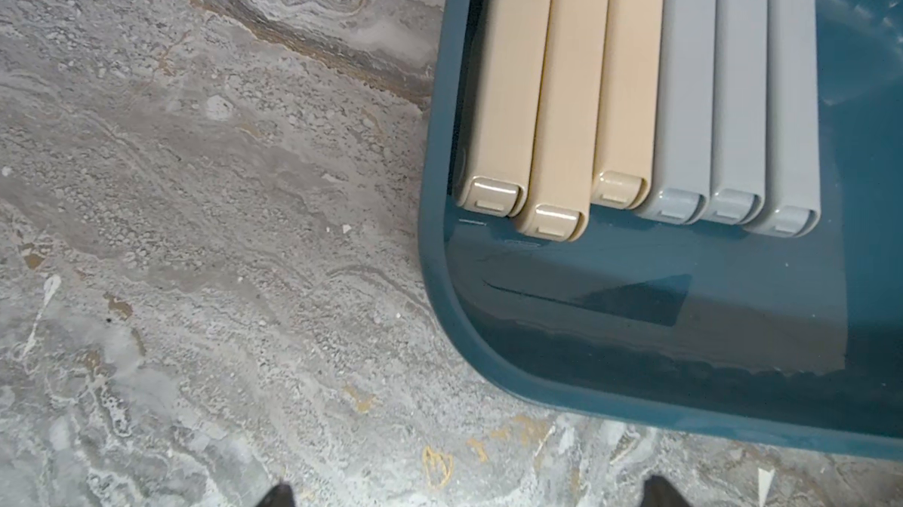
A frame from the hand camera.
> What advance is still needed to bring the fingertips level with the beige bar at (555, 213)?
About 0.119 metres.
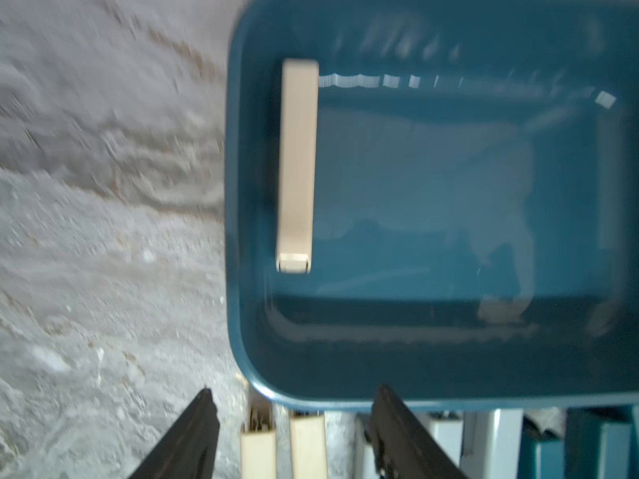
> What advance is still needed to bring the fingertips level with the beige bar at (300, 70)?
About 0.160 metres.
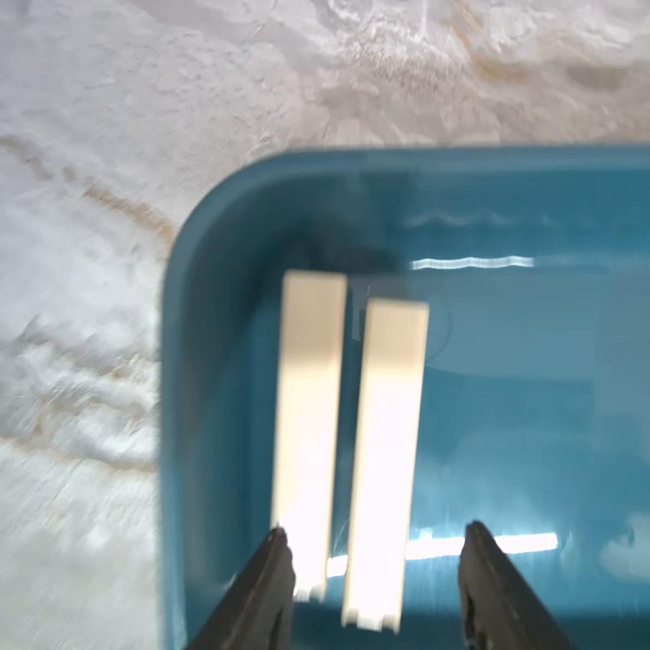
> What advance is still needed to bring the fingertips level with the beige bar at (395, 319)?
About 0.075 metres.
